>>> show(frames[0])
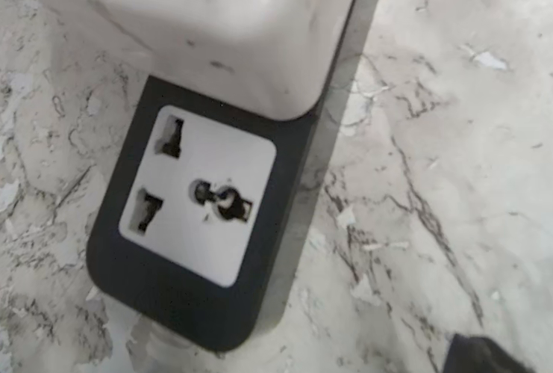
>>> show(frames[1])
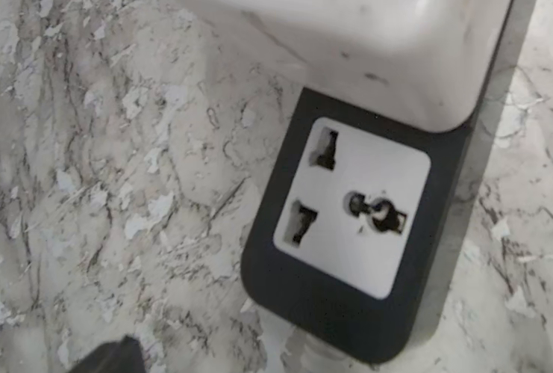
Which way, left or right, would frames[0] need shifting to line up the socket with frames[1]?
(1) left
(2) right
2
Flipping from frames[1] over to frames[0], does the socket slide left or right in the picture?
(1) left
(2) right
1
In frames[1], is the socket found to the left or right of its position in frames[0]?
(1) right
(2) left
1
